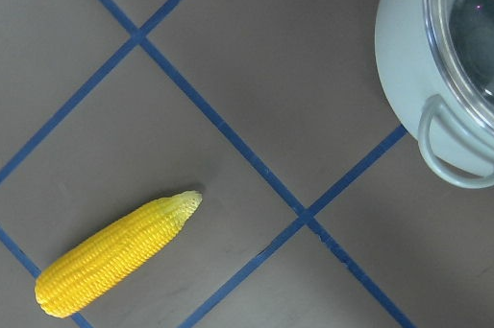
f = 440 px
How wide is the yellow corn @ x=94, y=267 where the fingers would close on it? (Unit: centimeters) ~4.8 centimeters
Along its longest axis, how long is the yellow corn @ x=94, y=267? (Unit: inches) ~7.3 inches
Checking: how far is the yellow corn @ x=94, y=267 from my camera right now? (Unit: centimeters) ~41.3 centimeters
